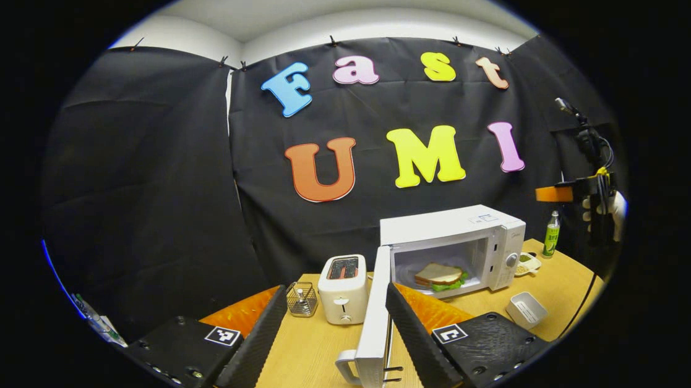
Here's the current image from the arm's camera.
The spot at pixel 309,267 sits 83.8 centimeters from the camera.
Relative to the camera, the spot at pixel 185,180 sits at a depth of 55.7 centimeters.
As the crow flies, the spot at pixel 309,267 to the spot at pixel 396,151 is 70.2 centimeters.
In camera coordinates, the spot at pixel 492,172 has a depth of 74.4 centimeters.
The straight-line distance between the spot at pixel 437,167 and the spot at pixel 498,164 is 34.2 centimeters.
